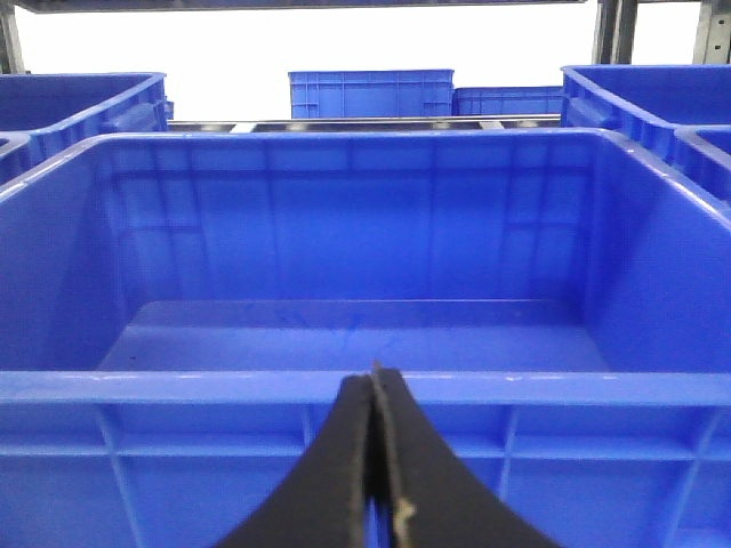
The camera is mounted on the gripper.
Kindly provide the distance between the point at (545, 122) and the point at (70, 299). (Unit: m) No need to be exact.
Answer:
0.96
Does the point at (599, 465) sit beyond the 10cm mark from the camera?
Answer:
Yes
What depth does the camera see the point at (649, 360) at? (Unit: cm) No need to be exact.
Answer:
37
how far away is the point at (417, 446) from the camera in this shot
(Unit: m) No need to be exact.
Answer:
0.08
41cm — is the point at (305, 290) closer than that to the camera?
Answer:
No
